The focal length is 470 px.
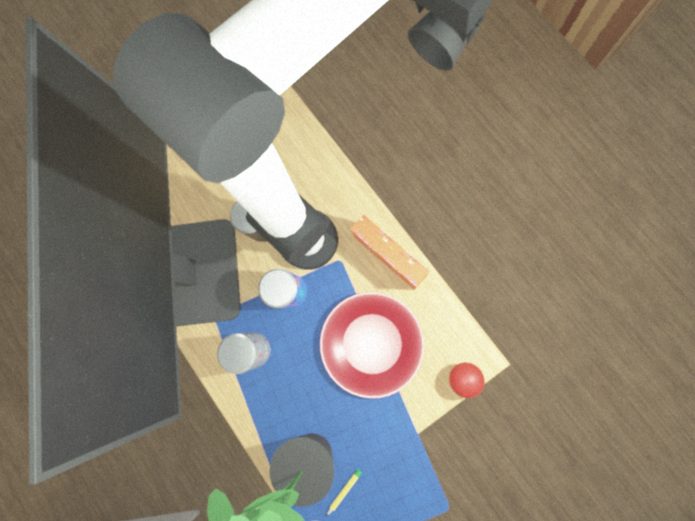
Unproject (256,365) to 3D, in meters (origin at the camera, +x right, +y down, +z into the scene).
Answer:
(-0.176, 0.202, 0.903)

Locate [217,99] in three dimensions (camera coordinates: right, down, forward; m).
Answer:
(-0.098, -0.121, 0.349)

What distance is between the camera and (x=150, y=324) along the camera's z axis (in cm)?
77.6

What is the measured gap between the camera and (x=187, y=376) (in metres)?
1.903

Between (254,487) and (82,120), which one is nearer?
(82,120)

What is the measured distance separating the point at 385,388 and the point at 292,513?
0.326 m

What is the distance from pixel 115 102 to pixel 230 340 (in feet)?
1.478

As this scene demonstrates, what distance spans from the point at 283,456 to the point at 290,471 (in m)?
0.029

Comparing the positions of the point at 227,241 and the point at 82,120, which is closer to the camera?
the point at 82,120

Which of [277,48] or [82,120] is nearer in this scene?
[277,48]

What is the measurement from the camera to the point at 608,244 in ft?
5.867

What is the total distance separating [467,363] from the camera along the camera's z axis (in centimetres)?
88.9

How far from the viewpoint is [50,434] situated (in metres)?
0.536

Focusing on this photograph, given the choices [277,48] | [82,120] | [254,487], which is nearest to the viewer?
[277,48]

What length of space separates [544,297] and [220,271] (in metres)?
1.305

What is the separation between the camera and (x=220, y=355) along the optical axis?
34.35 inches

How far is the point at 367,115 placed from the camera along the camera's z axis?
1.956m

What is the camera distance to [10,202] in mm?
2086

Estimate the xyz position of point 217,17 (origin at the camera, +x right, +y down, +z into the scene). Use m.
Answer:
(-0.587, -1.098, 2.090)

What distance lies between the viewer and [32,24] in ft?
1.908

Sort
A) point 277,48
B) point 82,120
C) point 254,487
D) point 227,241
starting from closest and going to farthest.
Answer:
point 277,48 < point 82,120 < point 227,241 < point 254,487

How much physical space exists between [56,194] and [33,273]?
111mm

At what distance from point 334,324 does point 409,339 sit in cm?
15.5
